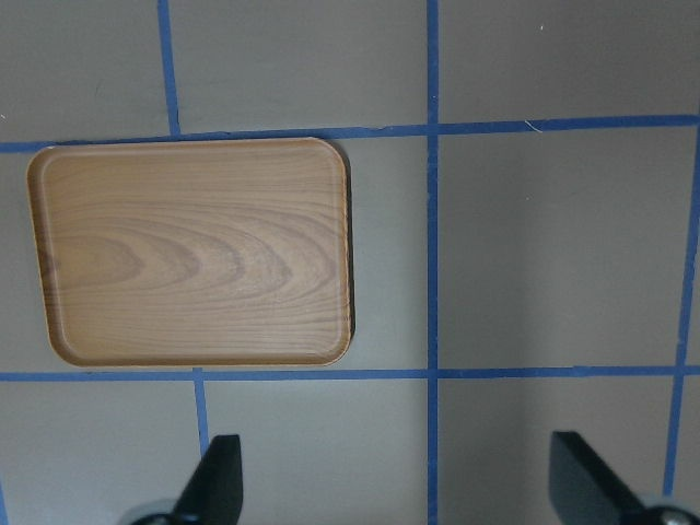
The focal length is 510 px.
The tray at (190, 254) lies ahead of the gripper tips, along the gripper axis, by 34.7 centimetres.
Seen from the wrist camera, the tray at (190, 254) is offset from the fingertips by 17.6 centimetres to the left.
